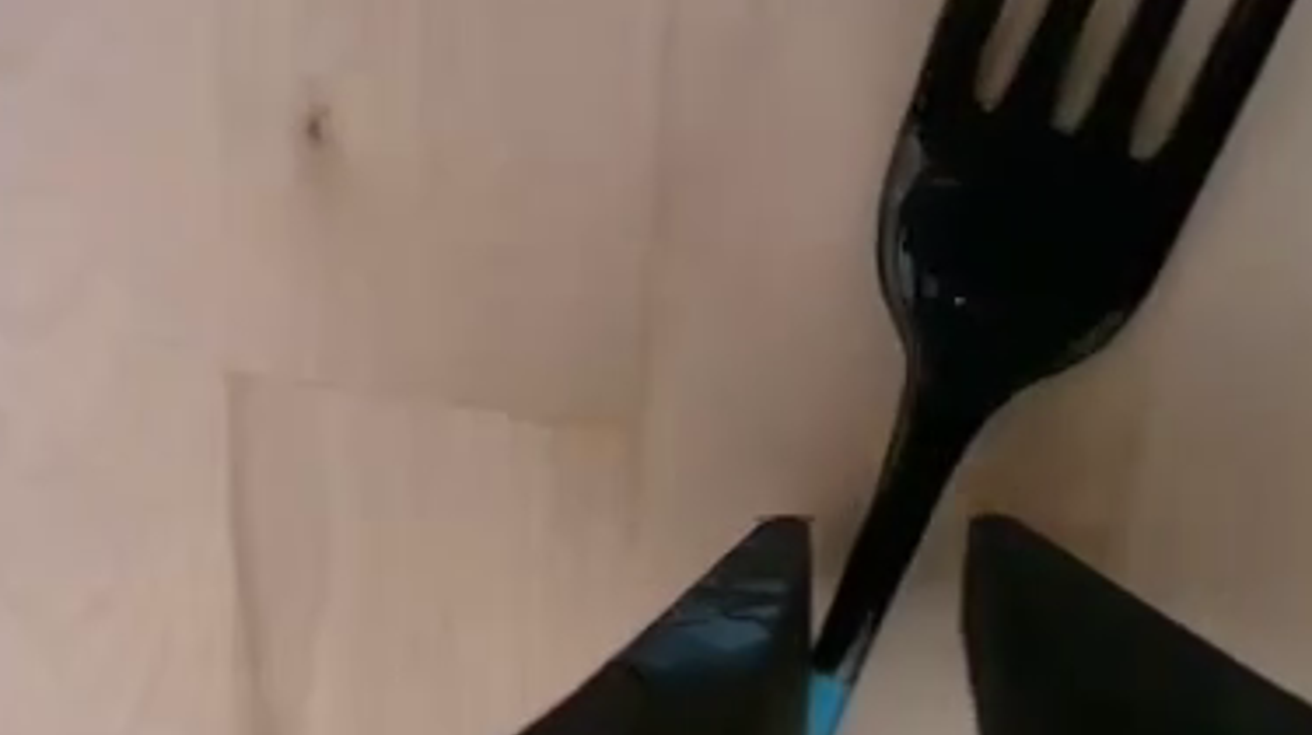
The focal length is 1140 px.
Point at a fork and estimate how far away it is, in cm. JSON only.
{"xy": [1033, 215], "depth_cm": 9.1}
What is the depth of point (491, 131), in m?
0.101
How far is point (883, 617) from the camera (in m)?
0.102
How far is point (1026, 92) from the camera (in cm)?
9.0
